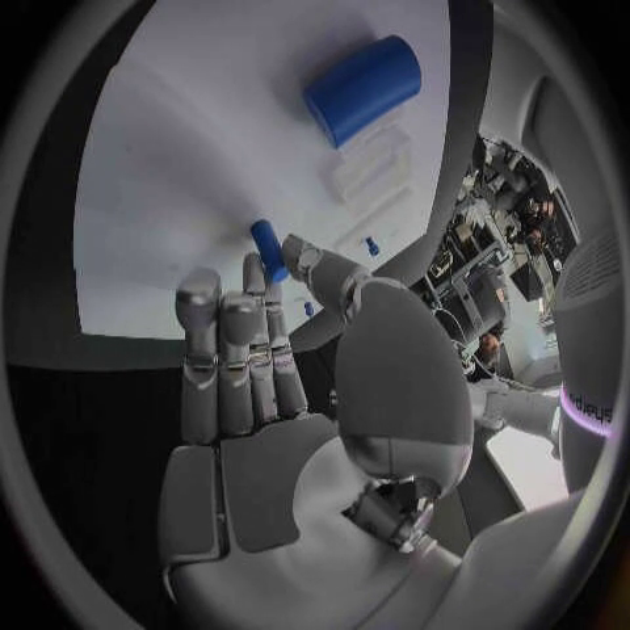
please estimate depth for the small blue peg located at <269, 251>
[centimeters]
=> 12 cm
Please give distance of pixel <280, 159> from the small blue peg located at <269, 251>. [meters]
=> 0.05 m
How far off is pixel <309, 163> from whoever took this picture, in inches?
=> 4 in
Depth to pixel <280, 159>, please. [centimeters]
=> 10 cm
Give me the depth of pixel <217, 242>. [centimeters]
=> 12 cm
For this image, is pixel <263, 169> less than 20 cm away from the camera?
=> yes
